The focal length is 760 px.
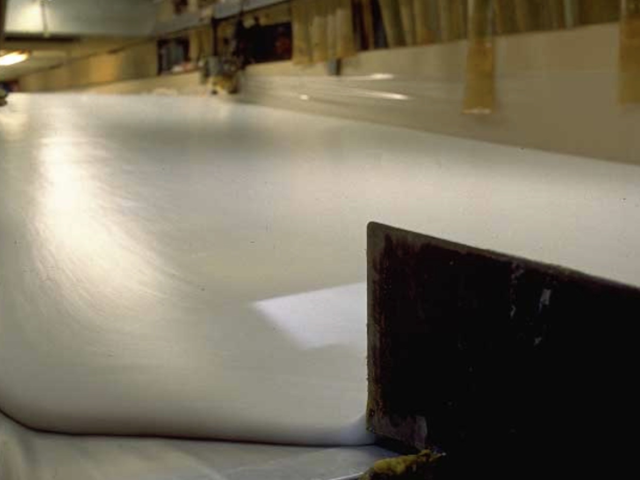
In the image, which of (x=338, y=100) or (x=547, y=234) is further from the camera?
(x=338, y=100)

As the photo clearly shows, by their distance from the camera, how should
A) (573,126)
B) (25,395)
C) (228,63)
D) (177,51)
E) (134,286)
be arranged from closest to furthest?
(25,395), (134,286), (573,126), (228,63), (177,51)

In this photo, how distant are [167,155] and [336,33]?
184cm

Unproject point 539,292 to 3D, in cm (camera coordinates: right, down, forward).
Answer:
(13, 3, 46)

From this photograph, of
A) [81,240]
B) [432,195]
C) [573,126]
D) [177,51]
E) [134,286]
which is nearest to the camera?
[134,286]

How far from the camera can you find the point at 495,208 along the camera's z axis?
4.46ft

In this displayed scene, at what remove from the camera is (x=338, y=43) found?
3.68 metres

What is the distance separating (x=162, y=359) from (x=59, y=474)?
7.6 inches

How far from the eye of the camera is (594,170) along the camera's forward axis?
6.31 feet

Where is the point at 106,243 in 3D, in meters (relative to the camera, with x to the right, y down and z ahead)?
(-0.32, 0.01, 1.13)

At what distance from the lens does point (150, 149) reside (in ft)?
7.48

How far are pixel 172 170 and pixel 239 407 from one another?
4.16 ft

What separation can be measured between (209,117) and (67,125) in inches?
31.5

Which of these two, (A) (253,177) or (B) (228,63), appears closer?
(A) (253,177)

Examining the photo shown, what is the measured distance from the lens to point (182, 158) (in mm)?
2066

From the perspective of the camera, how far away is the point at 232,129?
2967 mm

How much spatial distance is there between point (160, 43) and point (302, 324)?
6.45 m

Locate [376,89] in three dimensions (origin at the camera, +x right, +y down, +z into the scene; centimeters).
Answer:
(25, -66, 331)

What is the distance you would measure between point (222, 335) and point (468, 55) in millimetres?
2105

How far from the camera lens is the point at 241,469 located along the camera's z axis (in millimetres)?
566

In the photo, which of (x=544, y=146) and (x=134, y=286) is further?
(x=544, y=146)

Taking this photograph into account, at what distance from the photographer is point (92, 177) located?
1.72m

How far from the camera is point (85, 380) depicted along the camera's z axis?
0.68 metres
